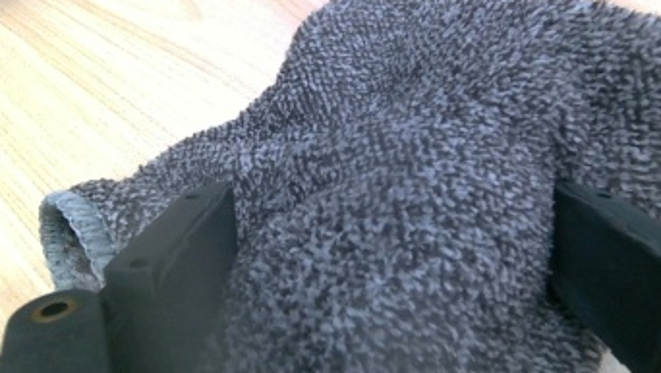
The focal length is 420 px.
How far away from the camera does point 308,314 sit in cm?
6.7

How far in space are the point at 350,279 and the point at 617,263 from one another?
0.043m

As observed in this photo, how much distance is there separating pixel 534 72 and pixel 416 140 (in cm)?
3.2

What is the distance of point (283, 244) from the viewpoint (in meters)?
0.075

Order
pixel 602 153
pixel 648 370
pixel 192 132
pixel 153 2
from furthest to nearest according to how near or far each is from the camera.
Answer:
pixel 153 2 > pixel 192 132 > pixel 602 153 > pixel 648 370

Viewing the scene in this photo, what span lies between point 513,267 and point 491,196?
0.042 ft

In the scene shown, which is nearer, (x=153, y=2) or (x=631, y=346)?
(x=631, y=346)

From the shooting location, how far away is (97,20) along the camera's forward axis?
17.1 centimetres

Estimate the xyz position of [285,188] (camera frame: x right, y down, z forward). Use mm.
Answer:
(-10, 0, 90)

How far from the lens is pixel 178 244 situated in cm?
6.7

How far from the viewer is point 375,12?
0.110 m

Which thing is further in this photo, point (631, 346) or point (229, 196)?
point (229, 196)

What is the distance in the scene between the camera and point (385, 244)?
0.226ft

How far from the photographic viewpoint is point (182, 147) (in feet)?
0.348

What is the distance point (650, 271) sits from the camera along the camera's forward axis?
5.9 centimetres

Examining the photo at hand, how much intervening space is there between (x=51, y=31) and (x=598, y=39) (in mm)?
190

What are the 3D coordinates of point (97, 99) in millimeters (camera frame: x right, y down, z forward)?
(-80, -30, 148)
